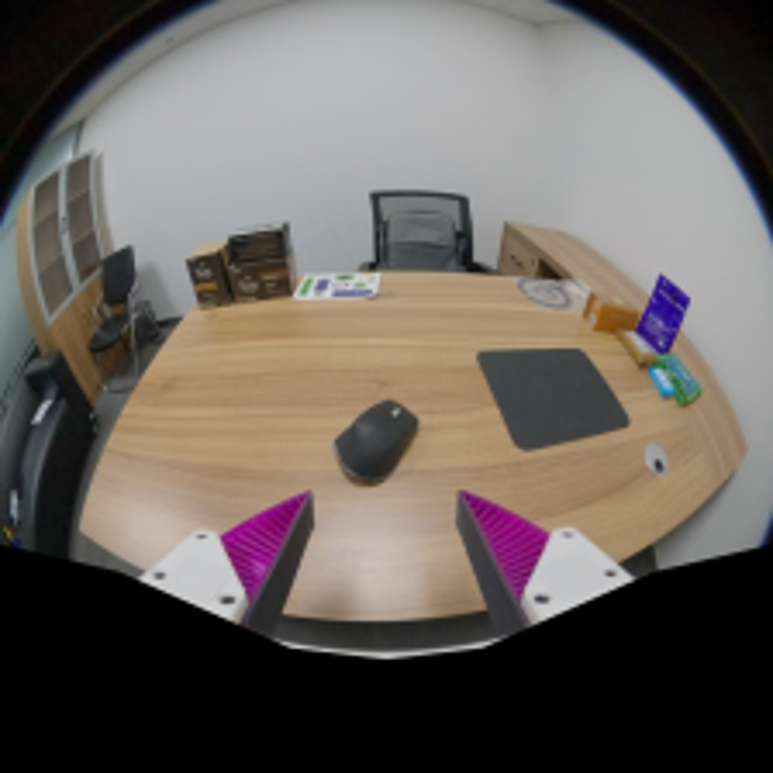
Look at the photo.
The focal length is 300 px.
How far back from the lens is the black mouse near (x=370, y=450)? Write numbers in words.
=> thirty-three centimetres
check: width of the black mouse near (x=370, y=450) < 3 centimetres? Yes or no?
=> no
